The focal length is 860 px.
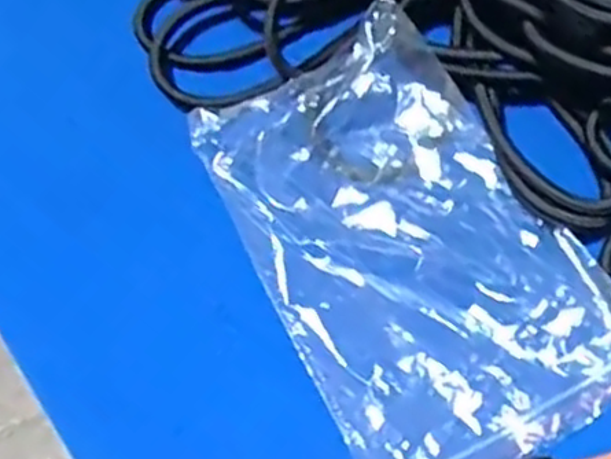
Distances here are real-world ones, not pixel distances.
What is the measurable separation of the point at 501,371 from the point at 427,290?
0.179 ft

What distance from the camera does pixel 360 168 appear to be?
464 mm

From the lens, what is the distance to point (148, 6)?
52.7cm

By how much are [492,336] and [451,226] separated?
0.061 metres

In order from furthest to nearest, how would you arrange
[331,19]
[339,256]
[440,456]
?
[331,19]
[339,256]
[440,456]

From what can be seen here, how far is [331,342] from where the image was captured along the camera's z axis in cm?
41.9

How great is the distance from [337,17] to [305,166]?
10.9cm

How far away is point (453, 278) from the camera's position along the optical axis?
1.410 ft

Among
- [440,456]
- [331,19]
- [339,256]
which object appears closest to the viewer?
[440,456]

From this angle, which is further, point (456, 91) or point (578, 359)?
point (456, 91)

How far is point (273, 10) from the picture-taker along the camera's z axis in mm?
456

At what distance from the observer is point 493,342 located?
1.374 feet

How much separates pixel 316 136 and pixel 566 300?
158 mm

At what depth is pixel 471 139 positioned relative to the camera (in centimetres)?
46.3

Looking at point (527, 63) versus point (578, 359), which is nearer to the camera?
point (578, 359)

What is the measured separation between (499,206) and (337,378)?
12.4 centimetres

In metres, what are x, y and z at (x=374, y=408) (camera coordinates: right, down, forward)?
(0.033, 0.085, 0.406)

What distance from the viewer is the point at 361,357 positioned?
1.369 feet

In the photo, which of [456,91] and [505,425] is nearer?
[505,425]

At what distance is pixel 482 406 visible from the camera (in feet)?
1.332

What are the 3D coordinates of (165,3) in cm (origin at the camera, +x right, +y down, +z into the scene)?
(-8.2, -13.4, 53.0)

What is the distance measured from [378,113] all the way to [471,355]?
0.144 metres

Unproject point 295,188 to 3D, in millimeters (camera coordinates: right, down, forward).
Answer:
(-5, -22, 471)
